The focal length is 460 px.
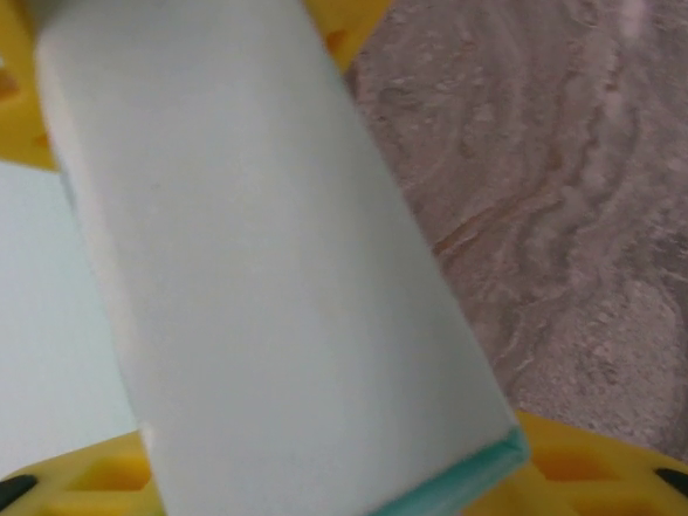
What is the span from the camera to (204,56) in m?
0.060

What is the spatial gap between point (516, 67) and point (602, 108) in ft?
0.138

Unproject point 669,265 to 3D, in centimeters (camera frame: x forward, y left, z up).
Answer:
(18.3, -13.1, -0.3)

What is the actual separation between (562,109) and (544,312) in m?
0.092

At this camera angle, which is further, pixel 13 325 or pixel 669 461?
pixel 13 325

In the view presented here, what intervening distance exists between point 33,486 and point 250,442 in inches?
1.50

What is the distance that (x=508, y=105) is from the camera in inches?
7.60

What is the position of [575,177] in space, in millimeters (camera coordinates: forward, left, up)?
(188, -95, 33)

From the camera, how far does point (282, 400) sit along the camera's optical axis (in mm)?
50

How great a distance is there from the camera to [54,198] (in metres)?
0.153

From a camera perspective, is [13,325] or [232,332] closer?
[232,332]

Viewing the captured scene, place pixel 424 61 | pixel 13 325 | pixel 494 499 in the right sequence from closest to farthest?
pixel 494 499 → pixel 13 325 → pixel 424 61

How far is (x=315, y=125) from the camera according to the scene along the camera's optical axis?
60 millimetres

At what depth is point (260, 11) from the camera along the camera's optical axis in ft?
0.208

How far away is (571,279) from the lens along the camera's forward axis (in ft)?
0.574

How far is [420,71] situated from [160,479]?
184 mm

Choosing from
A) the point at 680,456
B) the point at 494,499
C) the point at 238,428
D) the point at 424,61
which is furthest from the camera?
the point at 424,61

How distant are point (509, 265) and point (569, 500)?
123mm

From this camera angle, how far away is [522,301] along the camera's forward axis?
16.9 centimetres

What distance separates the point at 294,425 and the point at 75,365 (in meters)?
0.121

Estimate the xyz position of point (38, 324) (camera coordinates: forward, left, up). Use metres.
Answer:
(0.142, 0.096, -0.021)

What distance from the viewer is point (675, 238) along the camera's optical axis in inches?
7.38

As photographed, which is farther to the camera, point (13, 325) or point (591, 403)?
point (591, 403)
